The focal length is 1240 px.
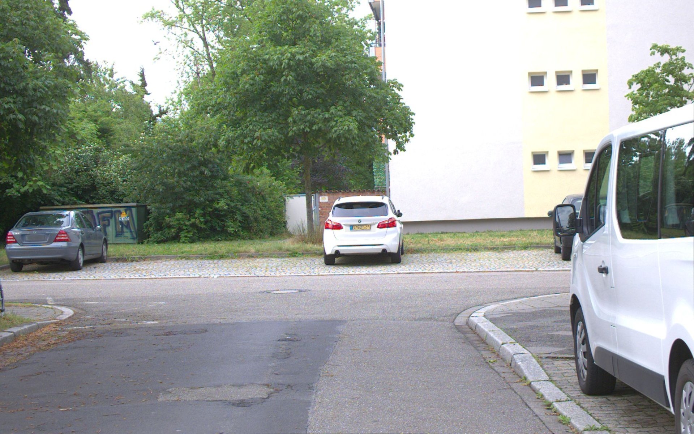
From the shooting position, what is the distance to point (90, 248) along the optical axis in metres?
29.9

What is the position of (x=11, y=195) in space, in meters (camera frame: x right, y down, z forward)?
(-11.10, -0.58, 41.19)

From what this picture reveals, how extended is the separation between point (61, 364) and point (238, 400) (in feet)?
11.5

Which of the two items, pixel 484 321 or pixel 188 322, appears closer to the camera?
pixel 484 321

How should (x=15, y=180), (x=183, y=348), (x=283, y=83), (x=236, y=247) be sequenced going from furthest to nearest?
(x=15, y=180) > (x=236, y=247) > (x=283, y=83) > (x=183, y=348)

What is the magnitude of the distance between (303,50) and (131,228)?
12441mm

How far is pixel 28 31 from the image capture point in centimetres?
3088

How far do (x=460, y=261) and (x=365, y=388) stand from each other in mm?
19639

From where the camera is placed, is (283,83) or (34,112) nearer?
(34,112)

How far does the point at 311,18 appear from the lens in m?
32.6

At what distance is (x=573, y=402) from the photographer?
9.40 m

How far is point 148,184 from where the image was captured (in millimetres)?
40893

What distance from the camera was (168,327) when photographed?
15.6 m

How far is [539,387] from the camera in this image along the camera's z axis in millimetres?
9979

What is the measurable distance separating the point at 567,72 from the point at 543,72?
0.84 meters

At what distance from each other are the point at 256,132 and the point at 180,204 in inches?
361

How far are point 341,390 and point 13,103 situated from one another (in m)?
21.0

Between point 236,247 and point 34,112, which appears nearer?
point 34,112

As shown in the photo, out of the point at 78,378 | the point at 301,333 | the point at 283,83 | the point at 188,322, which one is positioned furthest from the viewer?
the point at 283,83

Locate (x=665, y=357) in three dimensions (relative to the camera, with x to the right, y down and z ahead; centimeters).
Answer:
(170, 76, 657)

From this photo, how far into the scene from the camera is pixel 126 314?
17.9m

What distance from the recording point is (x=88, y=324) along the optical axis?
16618 millimetres

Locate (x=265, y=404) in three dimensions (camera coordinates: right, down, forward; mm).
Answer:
(-607, 1452, 9428)
